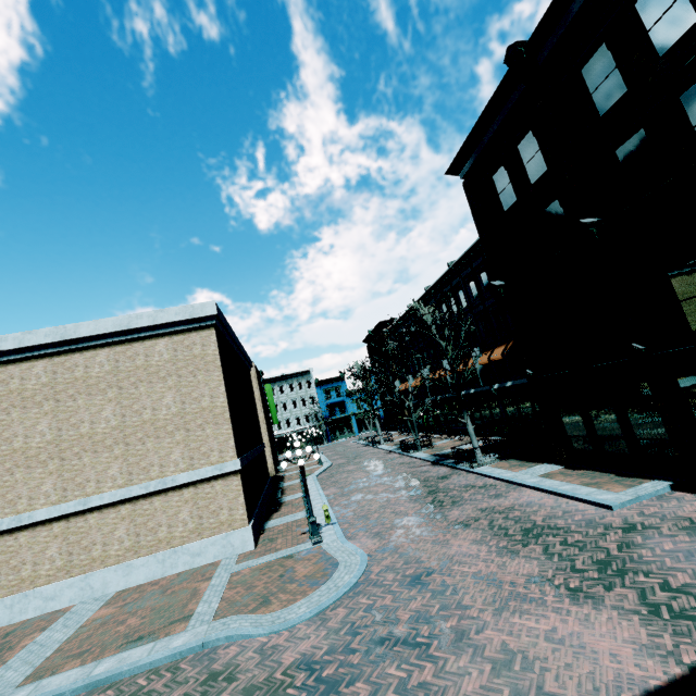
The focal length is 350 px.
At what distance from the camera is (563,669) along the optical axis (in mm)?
5230

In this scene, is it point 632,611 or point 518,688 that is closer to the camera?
point 518,688

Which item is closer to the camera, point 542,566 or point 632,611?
point 632,611

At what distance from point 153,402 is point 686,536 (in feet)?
56.3

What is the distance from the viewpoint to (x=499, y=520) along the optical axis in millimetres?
11172

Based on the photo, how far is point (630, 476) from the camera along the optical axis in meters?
11.9

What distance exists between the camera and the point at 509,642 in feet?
19.7

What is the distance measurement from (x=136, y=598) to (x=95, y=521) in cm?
349

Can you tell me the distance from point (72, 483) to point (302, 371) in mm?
49300

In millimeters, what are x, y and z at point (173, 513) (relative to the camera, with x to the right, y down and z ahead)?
(-6877, 6534, 13711)

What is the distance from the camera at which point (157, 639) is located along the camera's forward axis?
28.5 ft

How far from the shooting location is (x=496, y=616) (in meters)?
6.75

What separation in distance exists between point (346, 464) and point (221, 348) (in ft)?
62.1

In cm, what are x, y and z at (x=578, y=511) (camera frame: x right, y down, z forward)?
(690, 491, 1044)

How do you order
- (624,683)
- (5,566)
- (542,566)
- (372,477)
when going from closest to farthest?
1. (624,683)
2. (542,566)
3. (5,566)
4. (372,477)

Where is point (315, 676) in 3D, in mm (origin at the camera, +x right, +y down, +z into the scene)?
(-581, 5956, 6301)

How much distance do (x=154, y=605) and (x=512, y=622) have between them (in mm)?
10437

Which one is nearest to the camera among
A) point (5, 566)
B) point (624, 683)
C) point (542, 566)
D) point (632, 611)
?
point (624, 683)

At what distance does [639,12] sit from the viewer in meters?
9.33

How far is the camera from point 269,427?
39844 mm

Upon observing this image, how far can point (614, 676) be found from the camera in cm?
491

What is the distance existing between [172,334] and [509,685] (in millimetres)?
15252

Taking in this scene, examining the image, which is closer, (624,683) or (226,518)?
(624,683)
